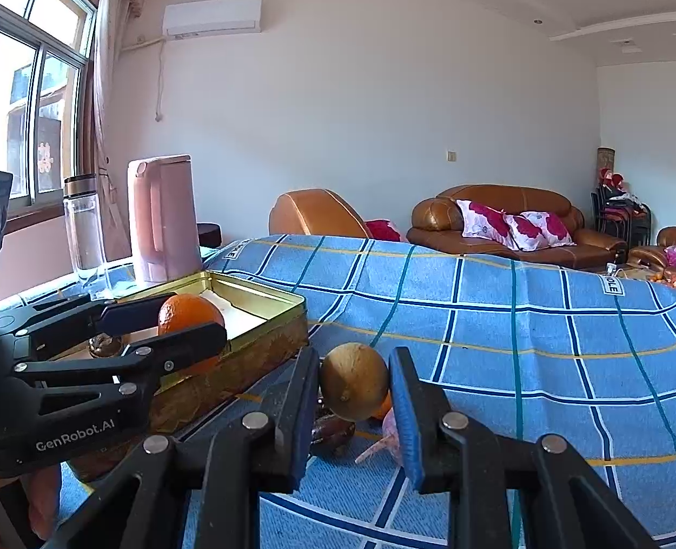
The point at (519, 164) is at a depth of 2.94 m.
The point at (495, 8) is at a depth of 2.29 m.
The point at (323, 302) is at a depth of 0.46 m.
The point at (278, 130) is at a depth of 2.42 m.
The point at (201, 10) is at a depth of 1.78 m.
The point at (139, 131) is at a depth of 2.12 m.
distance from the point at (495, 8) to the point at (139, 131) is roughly 3.57 m
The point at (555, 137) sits 2.95 m from the camera.
